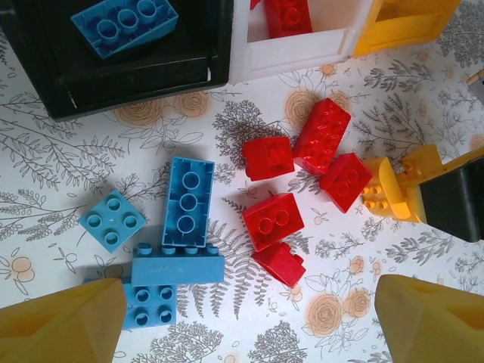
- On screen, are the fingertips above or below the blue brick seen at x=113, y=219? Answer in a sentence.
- In the frame, the fingertips are below the blue brick seen at x=113, y=219.
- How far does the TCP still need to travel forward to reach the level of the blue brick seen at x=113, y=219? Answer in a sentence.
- Moving straight along its axis, the tool tip reaches the level of the blue brick seen at x=113, y=219 after 98mm.
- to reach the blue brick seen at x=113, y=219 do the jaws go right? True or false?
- False
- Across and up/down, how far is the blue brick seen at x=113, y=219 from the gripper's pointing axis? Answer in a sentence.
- To line the gripper up with the blue brick seen at x=113, y=219 in its own frame, it should move 91mm to the left and 38mm down.
